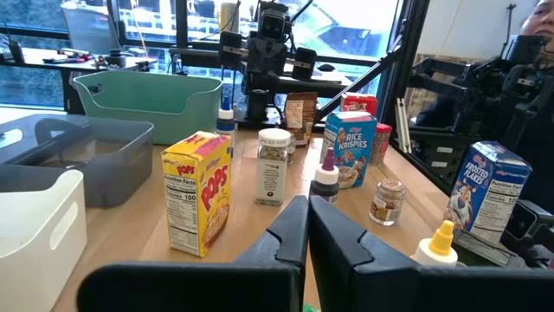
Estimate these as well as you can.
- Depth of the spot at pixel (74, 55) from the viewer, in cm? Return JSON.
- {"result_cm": 199.3}
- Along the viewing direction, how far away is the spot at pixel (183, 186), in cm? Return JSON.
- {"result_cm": 27.7}
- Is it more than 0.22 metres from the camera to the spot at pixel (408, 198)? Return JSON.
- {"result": true}
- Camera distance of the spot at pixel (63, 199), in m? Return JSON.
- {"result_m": 0.236}
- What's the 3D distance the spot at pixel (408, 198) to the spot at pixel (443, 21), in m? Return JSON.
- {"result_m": 3.455}
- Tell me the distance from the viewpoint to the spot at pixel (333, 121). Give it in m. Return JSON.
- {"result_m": 0.448}
